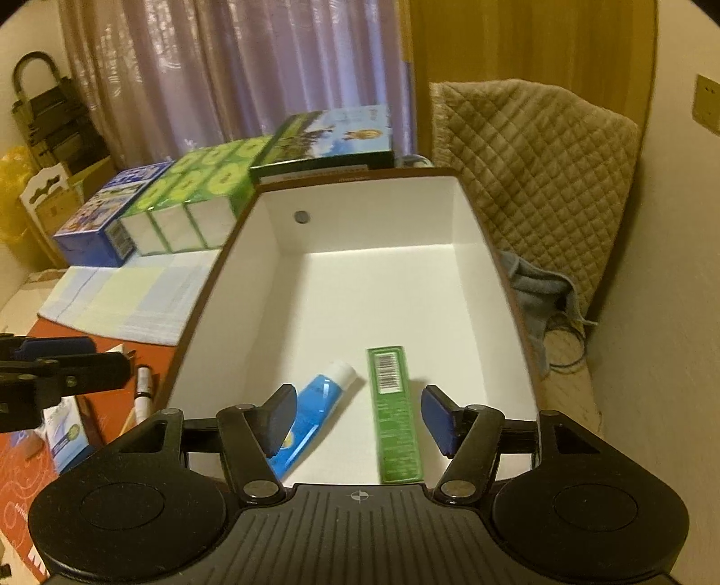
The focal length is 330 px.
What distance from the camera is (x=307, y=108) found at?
1.27 meters

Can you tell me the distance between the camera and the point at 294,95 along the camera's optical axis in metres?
1.24

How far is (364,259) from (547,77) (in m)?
0.49

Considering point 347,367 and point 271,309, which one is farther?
point 271,309

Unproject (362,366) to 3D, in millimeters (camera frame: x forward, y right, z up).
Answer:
(333, 4, -54)

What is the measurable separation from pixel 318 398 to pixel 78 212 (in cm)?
73.1

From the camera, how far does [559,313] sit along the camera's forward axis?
686mm

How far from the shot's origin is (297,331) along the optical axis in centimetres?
37.2

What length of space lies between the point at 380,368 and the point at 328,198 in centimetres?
23.4

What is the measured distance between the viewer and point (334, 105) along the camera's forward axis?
4.078 ft

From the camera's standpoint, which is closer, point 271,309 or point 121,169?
point 271,309

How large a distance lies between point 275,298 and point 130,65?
176.8 centimetres

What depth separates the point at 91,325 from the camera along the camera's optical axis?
430mm

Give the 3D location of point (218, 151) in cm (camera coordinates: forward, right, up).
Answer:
(58.6, -28.4, 32.4)

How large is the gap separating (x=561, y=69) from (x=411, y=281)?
19.82 inches

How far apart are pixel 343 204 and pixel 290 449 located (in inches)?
11.32

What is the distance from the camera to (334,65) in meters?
1.10

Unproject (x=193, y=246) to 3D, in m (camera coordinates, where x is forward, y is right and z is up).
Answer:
(0.514, -0.279, 0.110)

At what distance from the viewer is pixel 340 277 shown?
42.3 centimetres

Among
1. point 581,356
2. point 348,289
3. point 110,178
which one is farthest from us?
point 110,178

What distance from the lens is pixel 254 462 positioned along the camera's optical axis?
0.220ft

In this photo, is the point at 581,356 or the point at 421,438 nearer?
the point at 421,438

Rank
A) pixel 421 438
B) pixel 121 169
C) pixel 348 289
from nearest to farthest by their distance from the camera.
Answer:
pixel 421 438 → pixel 348 289 → pixel 121 169
